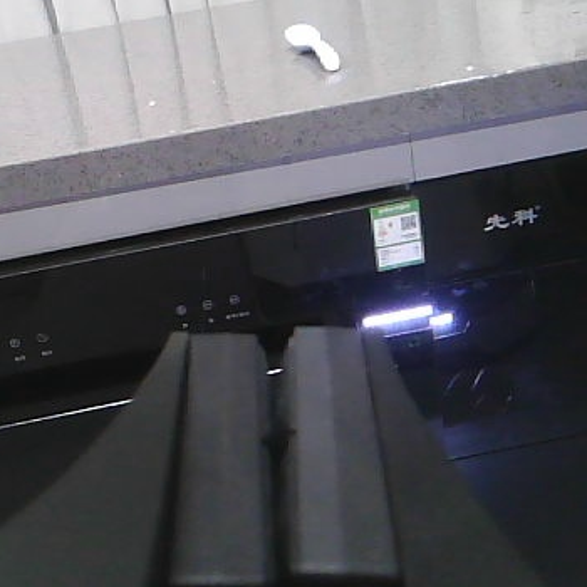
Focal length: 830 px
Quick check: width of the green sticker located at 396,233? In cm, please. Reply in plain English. The physical width of the green sticker located at 396,233 comes out to 4.5 cm.
